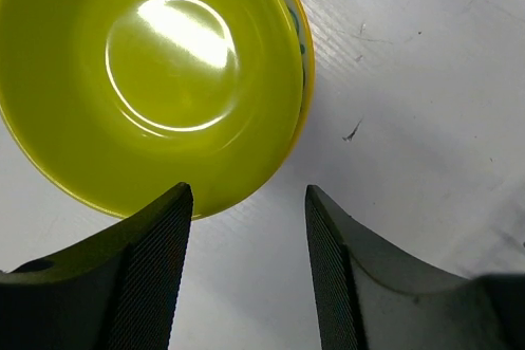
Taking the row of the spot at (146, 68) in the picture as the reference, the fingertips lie below it.
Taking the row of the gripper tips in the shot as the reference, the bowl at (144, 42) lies above it.
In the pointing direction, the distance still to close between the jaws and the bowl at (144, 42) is 66 millimeters.
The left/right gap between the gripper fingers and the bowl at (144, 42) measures 47 millimeters to the left.
